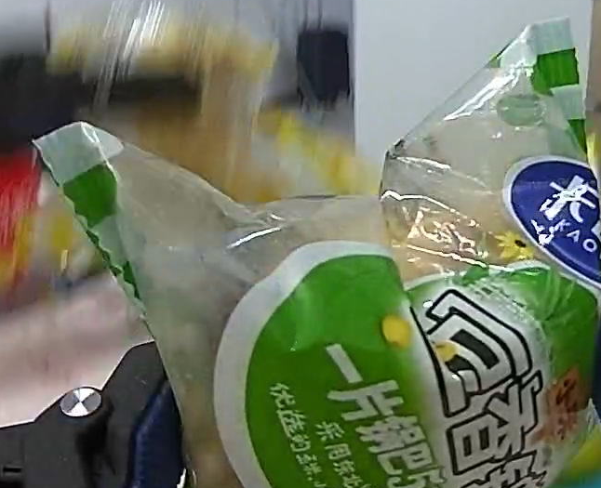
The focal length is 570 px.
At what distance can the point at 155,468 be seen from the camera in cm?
8.8

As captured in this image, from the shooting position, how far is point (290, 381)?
0.086 m

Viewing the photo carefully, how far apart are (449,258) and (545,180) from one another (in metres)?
0.026

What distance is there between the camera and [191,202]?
0.329 ft

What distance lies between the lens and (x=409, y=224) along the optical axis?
101 mm

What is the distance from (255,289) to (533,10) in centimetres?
175.8

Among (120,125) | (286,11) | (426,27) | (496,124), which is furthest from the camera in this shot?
(286,11)

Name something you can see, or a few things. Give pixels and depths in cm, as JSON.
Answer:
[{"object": "green packet", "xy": [362, 356], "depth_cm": 8.4}]

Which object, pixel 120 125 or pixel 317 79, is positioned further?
pixel 317 79

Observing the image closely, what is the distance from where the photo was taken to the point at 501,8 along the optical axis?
1596mm

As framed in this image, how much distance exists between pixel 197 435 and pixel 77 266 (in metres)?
0.496

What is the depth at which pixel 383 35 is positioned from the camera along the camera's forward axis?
1.902m

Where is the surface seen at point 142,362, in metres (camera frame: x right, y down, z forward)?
(-0.029, 0.022, 0.102)

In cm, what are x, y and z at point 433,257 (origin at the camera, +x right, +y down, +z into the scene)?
(2.2, 0.2, 9.5)

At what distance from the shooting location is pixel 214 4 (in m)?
2.963

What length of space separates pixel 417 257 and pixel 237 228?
1.21 inches

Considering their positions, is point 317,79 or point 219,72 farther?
point 317,79

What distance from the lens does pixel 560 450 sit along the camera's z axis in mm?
96
